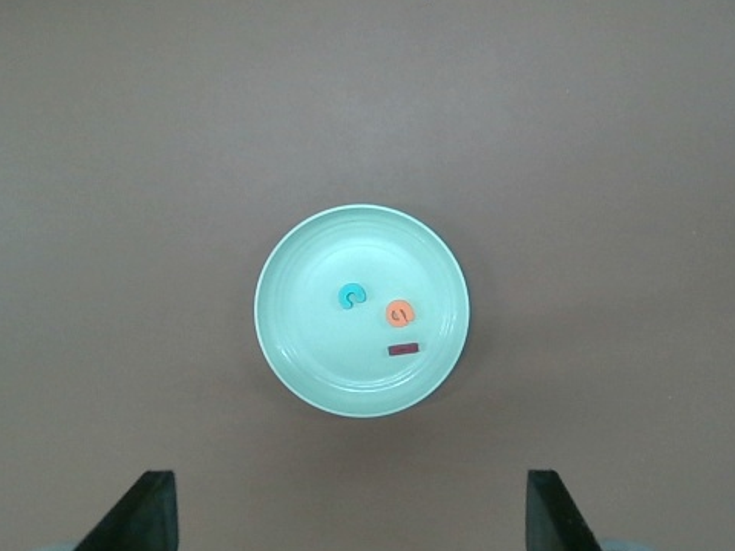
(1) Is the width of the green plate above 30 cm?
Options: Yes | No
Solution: No
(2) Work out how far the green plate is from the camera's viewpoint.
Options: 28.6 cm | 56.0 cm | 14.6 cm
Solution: 56.0 cm
